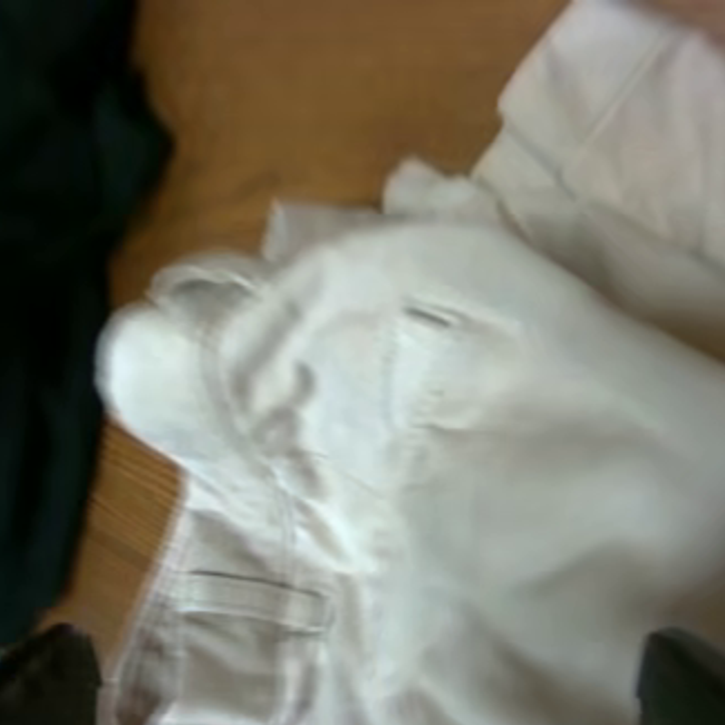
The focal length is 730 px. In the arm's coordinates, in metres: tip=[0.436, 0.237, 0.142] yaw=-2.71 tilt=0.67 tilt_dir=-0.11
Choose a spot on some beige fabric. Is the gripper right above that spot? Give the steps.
Beige fabric: at (503, 482)
Where the gripper would land: (565, 529)
Gap right in the picture ≈ -0.015 m
Gap up in the picture ≈ 0.008 m
Picture right, in the arm's axes = (cos(yaw), sin(yaw)) = (cos(-2.71), sin(-2.71)) = (-0.908, -0.418)
Picture up, in the arm's axes = (-sin(yaw), cos(yaw)) = (0.418, -0.908)
Move = gap right · picture right + gap up · picture up = -0.015 · (-0.908, -0.418) + 0.008 · (0.418, -0.908) = (0.017, -0.001) m
Target = tip + move = (0.436, 0.237) + (0.017, -0.001) = (0.453, 0.236) m
Length of the move = √(0.017² + (-0.001)²) = 0.017 m
Lined up (within 0.02 m)? 0.017 < 0.02, so yes
